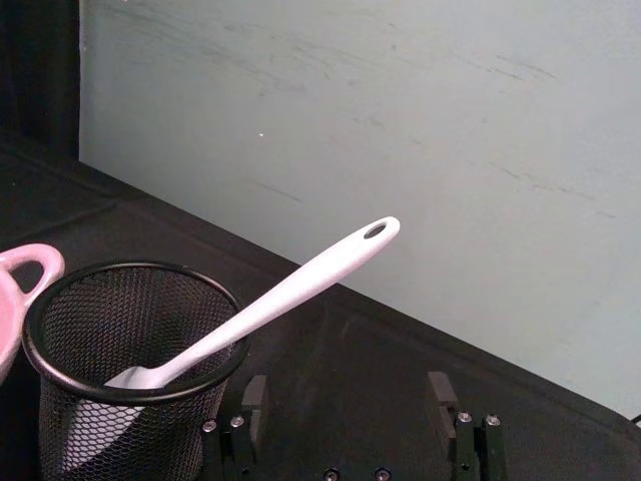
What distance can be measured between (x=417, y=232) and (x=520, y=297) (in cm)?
21.1

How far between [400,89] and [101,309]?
1.823 ft

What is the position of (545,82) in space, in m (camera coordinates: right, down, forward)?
(0.319, -0.224, 0.553)

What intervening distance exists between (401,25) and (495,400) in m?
0.52

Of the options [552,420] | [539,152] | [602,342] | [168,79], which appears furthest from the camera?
[168,79]

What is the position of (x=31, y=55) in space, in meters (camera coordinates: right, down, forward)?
(-0.538, -0.346, 0.730)

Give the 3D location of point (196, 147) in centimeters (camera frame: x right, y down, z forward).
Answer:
(-24.6, -18.7, 78.7)

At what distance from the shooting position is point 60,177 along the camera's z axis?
44.9 cm

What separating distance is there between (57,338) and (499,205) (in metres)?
0.62

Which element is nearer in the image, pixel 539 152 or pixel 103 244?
pixel 103 244

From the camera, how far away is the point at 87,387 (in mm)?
145

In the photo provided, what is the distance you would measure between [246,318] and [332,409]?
0.537ft

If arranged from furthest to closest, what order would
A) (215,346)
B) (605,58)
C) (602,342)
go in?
1. (602,342)
2. (605,58)
3. (215,346)

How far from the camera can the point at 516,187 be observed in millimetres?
620

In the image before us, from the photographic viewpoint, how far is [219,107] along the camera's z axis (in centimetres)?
73.6

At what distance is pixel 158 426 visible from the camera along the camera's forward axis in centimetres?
16.0

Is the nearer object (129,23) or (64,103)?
(129,23)

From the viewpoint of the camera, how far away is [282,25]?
642mm

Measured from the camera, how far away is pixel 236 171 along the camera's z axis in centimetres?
77.9

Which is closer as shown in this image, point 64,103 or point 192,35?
point 192,35

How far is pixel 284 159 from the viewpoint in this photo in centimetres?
73.6

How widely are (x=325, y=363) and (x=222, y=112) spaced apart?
56.4 cm

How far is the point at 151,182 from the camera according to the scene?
85.7 cm
